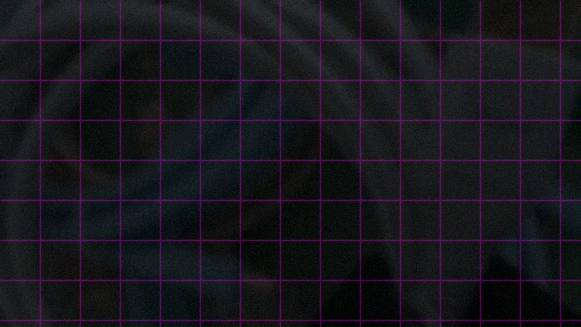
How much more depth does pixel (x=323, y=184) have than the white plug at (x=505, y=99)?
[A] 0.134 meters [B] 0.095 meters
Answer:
[A]
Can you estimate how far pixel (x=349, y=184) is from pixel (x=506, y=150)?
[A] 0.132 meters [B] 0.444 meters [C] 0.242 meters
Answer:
[A]
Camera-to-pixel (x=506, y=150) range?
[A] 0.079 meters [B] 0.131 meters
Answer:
[A]
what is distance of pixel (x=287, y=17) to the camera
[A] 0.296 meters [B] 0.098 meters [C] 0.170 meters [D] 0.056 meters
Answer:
[B]
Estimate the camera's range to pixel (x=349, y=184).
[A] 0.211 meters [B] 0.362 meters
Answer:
[A]
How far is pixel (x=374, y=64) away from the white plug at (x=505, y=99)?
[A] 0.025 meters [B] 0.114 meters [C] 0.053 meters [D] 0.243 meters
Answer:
[A]
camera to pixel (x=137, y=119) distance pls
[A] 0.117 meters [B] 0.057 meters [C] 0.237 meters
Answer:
[C]
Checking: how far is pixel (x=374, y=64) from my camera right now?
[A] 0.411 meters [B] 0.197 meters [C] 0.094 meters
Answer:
[C]
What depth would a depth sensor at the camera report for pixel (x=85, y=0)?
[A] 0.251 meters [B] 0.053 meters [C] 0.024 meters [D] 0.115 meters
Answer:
[D]
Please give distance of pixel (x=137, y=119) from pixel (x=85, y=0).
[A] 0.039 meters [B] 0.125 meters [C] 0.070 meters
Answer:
[B]
